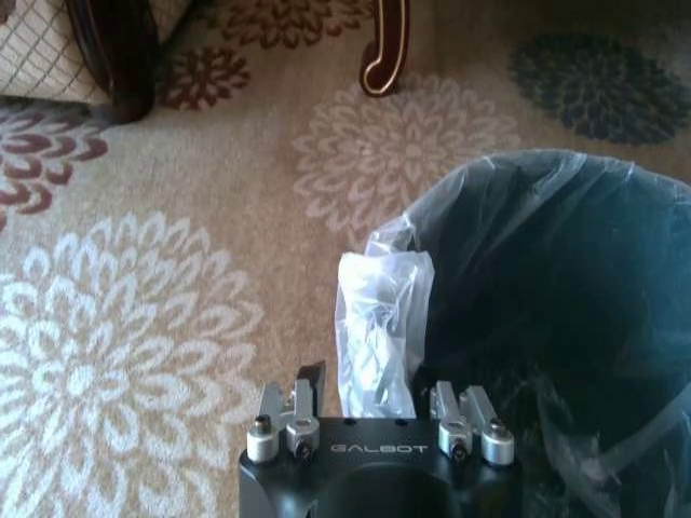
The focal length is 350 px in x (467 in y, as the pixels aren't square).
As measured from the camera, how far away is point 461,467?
0.112 meters

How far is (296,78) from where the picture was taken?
790mm

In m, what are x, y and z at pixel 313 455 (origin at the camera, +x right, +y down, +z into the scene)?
(-0.012, 0.050, 0.119)

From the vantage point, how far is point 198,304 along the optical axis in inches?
19.32

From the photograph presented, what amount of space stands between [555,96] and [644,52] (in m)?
0.296

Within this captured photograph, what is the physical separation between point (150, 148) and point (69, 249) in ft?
0.668

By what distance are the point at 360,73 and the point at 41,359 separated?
0.644 m

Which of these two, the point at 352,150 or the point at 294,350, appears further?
the point at 352,150

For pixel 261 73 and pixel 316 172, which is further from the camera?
pixel 261 73

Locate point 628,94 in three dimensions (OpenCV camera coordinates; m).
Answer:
(0.610, -0.273, 0.750)

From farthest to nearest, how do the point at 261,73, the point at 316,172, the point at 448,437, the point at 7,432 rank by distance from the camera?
the point at 261,73
the point at 316,172
the point at 7,432
the point at 448,437

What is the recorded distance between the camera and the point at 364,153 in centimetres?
65.8

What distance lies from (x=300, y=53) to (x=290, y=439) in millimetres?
843

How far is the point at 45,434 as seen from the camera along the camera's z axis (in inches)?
15.73

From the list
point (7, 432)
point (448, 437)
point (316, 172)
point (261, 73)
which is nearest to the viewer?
point (448, 437)

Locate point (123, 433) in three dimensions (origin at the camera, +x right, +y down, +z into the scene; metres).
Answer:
(-0.263, 0.151, 0.402)

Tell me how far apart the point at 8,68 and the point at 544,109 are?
1006 mm

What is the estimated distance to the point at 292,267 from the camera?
525mm

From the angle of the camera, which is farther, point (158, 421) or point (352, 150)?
point (352, 150)

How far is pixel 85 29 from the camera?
570mm

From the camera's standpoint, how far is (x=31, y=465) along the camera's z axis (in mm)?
383

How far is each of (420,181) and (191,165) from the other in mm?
420

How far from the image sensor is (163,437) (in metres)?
0.400
